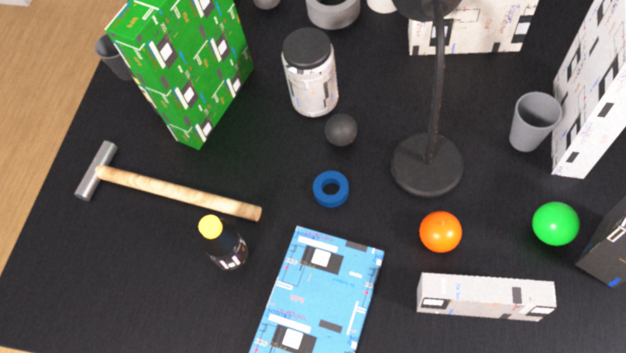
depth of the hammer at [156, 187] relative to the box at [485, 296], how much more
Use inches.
8.0
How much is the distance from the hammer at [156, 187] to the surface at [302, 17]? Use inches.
18.1
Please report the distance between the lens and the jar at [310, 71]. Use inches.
33.6
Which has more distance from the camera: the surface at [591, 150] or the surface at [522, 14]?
surface at [522, 14]
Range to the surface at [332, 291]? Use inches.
31.6
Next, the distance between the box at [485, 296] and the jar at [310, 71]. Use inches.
17.1
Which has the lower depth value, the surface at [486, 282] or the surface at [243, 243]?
surface at [486, 282]
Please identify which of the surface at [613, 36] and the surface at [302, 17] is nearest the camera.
surface at [613, 36]
